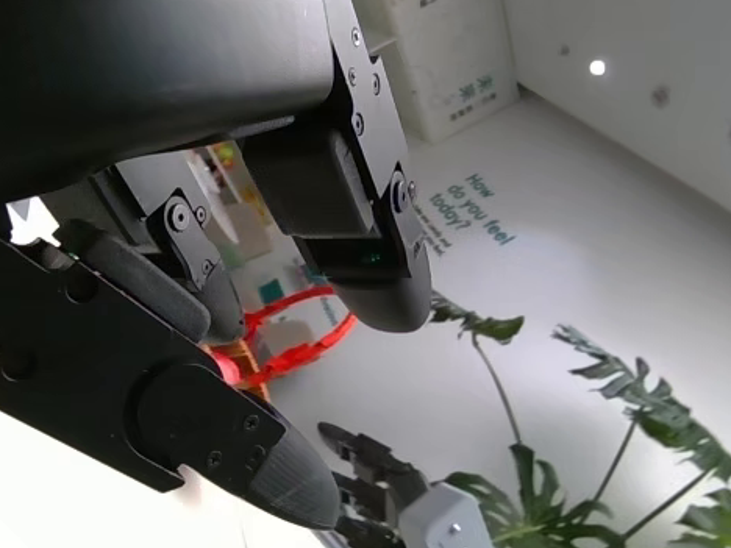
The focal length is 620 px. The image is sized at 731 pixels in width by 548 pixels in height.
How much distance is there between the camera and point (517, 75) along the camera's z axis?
13.803ft

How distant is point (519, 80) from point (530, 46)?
1.265 feet

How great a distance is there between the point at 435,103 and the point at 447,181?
574mm

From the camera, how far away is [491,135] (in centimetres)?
413.2

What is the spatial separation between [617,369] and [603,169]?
1.75m

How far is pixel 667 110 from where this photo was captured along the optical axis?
302.3 centimetres

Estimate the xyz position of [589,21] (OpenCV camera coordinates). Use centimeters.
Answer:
(114.1, -129.4, 319.5)

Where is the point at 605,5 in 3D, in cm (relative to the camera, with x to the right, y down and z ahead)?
(115.1, -129.5, 301.3)

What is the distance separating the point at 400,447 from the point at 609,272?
1.33 meters

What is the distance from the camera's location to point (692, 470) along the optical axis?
2.33 m

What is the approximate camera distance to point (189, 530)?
1.669 ft

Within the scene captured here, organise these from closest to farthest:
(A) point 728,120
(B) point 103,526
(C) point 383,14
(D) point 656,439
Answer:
(B) point 103,526
(D) point 656,439
(A) point 728,120
(C) point 383,14

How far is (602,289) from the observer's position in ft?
9.99

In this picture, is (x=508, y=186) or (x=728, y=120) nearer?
(x=728, y=120)

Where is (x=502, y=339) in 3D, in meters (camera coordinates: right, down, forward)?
(0.476, 0.230, 2.208)

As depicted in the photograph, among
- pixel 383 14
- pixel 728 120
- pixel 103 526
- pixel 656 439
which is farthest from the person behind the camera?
pixel 383 14

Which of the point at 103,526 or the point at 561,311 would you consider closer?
the point at 103,526

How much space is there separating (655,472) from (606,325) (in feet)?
2.45

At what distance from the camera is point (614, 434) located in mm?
2567

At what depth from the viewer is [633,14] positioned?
287.6 cm

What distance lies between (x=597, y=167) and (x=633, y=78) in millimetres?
575

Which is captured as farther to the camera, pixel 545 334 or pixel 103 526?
pixel 545 334

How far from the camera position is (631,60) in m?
3.06
